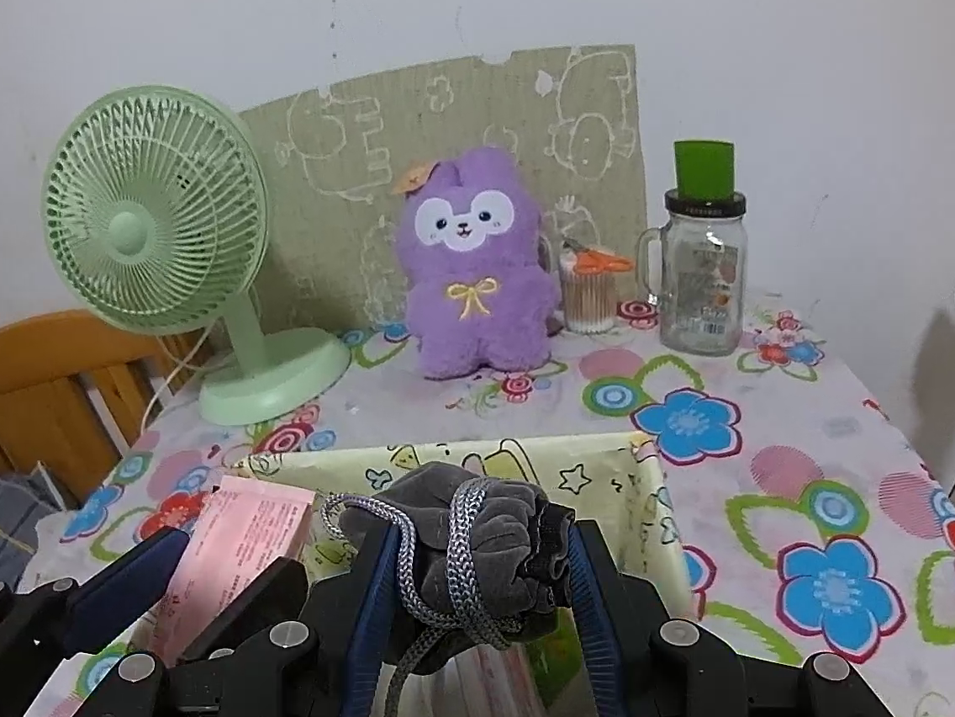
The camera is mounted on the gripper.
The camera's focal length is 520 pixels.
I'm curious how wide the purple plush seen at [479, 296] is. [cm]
Looks like 12.0 centimetres.
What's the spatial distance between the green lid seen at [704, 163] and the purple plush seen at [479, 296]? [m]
About 0.221 metres apart.
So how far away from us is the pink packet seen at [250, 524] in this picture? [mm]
Depth: 149 millimetres.
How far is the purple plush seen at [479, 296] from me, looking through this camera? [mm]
It's 435 millimetres away.
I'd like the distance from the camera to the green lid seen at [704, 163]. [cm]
The depth is 35.5 centimetres.
